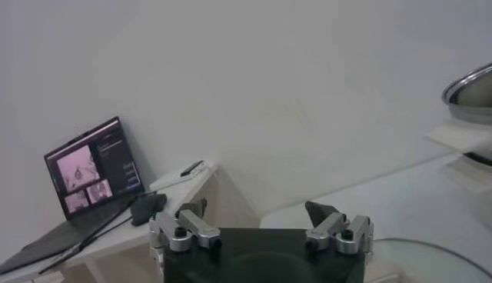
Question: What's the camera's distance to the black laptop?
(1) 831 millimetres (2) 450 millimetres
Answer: (1) 831 millimetres

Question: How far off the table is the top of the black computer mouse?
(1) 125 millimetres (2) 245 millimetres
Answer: (2) 245 millimetres

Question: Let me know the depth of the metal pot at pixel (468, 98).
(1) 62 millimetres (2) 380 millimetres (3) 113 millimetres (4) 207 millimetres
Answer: (2) 380 millimetres

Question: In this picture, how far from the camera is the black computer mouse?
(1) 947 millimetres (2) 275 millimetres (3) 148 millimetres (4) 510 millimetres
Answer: (4) 510 millimetres

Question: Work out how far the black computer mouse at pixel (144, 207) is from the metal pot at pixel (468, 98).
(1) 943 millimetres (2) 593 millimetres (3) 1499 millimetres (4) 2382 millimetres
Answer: (2) 593 millimetres

